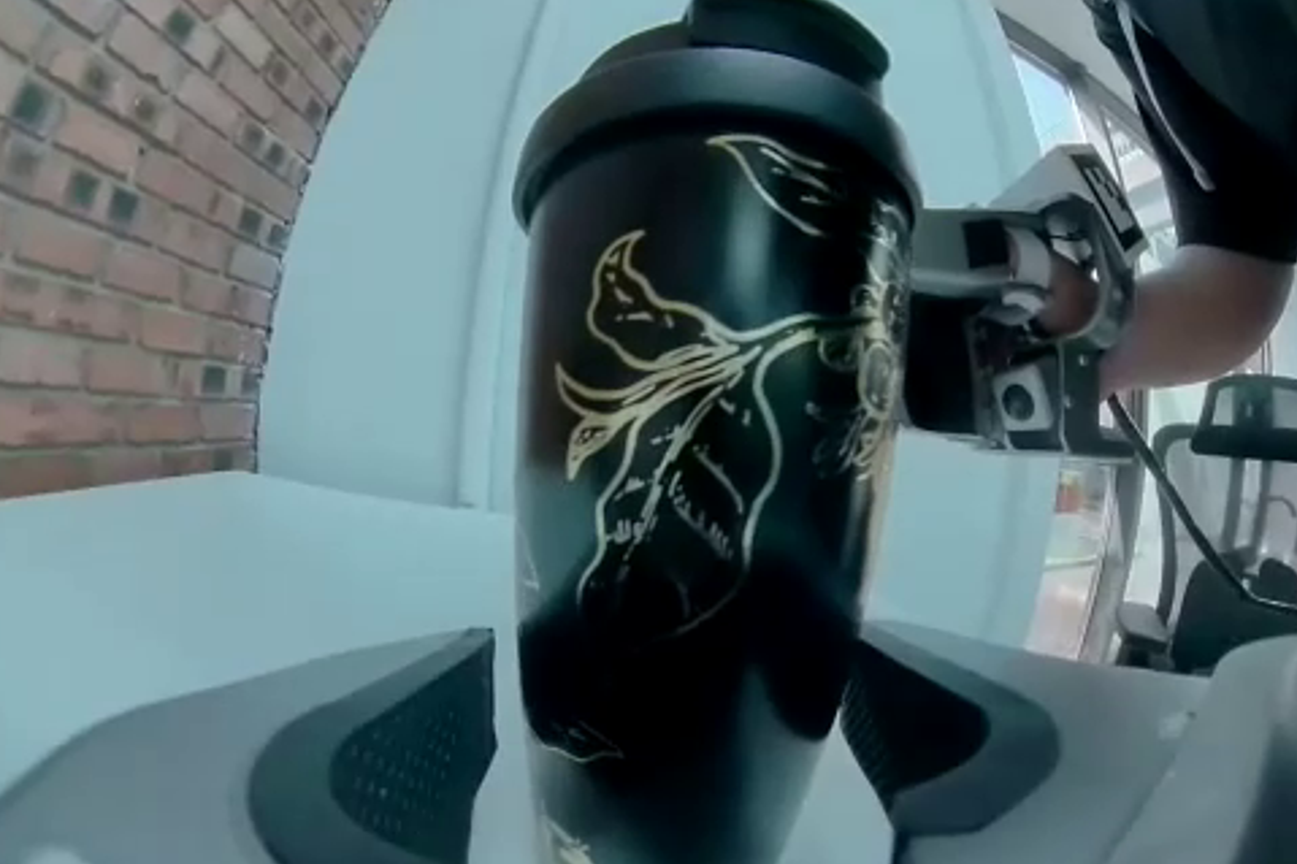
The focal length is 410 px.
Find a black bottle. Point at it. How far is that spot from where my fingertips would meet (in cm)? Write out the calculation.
Where the fingertips would meet: at (693, 619), depth: about 11.0 cm
Black bottle: at (708, 478), depth: about 6.9 cm
Ahead = object depth - fingertip depth = 6.9 - 11.0 = -4.1 cm
Right of the fingertips: about -0.1 cm
Down from the fingertips: about -4.5 cm
Distance = sqrt(ahead^2 + right^2 + down^2) = sqrt((-4.1)^2 + (-0.1)^2 + (-4.5)^2) = 6.1 cm
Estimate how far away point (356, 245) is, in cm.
51.5
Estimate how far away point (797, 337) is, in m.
0.068
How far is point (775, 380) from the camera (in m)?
0.068
